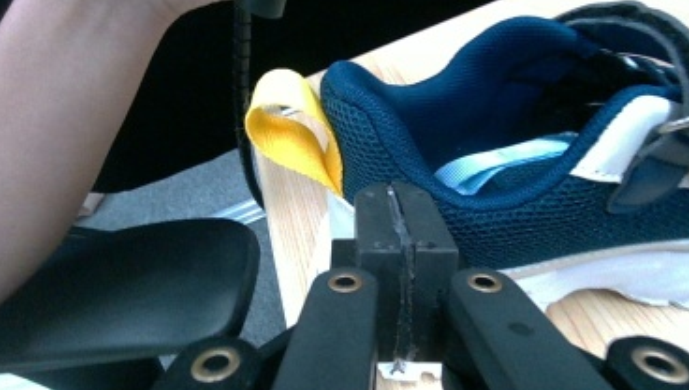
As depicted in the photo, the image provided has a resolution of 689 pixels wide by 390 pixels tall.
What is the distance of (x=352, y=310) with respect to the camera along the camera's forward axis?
2.51 inches

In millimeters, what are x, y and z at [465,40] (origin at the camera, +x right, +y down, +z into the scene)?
(93, -119, 310)

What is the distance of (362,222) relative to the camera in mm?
89

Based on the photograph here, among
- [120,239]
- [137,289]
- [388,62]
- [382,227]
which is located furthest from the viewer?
[388,62]

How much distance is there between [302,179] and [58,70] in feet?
0.434

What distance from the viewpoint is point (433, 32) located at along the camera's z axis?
33.3 centimetres

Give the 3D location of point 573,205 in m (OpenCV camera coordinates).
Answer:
(0.065, 0.003, 0.114)

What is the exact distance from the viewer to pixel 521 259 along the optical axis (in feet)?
0.366

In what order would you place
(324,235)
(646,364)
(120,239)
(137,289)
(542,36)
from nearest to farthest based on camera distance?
(646,364) < (542,36) < (324,235) < (137,289) < (120,239)

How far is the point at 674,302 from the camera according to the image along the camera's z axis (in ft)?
0.462

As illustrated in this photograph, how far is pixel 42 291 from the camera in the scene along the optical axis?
0.270 m

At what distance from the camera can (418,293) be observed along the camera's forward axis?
78 mm

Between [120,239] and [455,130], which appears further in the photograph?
[120,239]

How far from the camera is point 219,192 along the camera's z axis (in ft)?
4.321

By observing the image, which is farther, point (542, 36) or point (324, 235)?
point (324, 235)

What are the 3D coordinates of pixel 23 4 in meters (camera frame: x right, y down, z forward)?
(-0.136, -0.081, 0.174)

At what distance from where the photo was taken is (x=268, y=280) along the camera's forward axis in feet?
3.380

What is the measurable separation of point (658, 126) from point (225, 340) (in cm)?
10.6

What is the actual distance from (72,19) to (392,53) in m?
0.221

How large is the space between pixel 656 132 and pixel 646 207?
0.089 ft

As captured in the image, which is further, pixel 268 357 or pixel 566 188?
pixel 566 188

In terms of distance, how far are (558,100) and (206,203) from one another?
1248 mm

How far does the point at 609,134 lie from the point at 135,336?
0.243m
